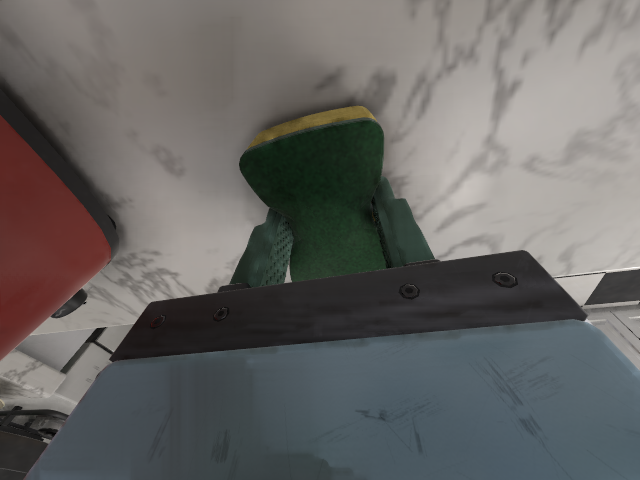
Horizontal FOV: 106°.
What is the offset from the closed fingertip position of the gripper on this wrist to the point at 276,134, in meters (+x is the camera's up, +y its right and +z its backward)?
(0.024, -0.026, 0.041)

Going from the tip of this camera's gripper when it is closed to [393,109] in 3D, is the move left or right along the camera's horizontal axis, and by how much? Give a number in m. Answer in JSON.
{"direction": "right", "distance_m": 0.030}

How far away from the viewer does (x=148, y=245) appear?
18.7 cm

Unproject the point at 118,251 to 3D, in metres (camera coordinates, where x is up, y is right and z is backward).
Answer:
(-0.009, -0.160, -0.193)

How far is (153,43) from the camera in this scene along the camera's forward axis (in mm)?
109

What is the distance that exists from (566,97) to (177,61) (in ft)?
0.602

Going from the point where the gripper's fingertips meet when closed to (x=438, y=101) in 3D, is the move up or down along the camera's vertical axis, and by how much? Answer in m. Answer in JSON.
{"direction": "up", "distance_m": 0.043}

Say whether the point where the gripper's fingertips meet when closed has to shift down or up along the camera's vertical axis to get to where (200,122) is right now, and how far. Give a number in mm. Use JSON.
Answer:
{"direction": "up", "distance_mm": 38}

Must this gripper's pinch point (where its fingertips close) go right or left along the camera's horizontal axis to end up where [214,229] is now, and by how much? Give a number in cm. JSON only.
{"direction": "left", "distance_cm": 8.2}

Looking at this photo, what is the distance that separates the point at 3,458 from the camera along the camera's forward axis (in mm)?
448

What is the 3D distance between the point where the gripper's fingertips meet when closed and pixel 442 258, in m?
0.098

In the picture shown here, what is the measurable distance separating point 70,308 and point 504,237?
0.303 m

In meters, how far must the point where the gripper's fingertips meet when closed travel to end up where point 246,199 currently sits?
0.055

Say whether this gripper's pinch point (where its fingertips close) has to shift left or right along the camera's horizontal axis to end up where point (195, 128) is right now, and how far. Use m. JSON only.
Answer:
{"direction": "left", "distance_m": 0.074}

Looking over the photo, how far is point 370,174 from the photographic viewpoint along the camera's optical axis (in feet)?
0.362

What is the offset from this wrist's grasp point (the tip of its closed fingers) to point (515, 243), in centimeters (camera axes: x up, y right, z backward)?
(-2.7, 13.0, -1.8)

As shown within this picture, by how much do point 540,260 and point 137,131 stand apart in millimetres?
276

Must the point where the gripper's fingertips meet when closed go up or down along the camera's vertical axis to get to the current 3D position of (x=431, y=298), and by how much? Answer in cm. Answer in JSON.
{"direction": "down", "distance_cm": 3.8}

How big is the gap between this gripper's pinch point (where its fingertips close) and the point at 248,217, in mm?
58

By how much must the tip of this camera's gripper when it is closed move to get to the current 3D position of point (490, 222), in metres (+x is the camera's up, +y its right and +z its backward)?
(-0.013, 0.105, -0.008)
